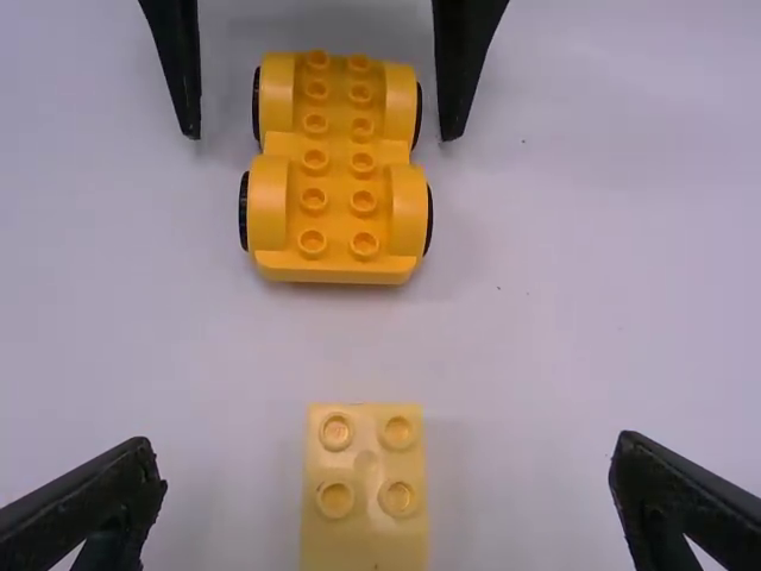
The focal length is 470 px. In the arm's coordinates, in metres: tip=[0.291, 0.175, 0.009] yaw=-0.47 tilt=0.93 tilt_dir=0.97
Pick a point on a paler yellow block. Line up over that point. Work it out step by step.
Paler yellow block: pixel (363, 500)
Spot straight below the gripper: (368, 474)
Gap right in the picture ≈ -0.001 m
Gap up in the picture ≈ -0.006 m
Picture right, in the arm's axes = (cos(yaw), sin(yaw)) = (cos(-0.47), sin(-0.47)) = (0.892, -0.453)
Picture up, in the arm's axes = (-sin(yaw), cos(yaw)) = (0.453, 0.892)
Move = gap right · picture right + gap up · picture up = -0.001 · (0.892, -0.453) + (-0.006) · (0.453, 0.892) = (-0.004, -0.005) m
Goal = tip + move = (0.291, 0.175) + (-0.004, -0.005) = (0.287, 0.170) m
Length of the move = √((-0.004)² + (-0.005)²) = 0.006 m
Lined up to begin with (within 0.02 m)? 0.006 < 0.02, so yes
